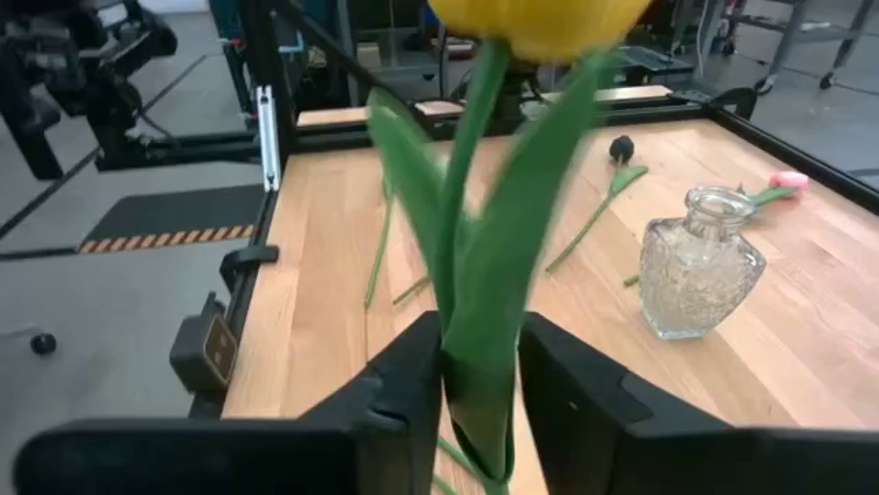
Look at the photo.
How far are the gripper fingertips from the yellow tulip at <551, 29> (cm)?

6.8 cm

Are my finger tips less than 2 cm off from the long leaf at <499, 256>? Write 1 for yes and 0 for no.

0

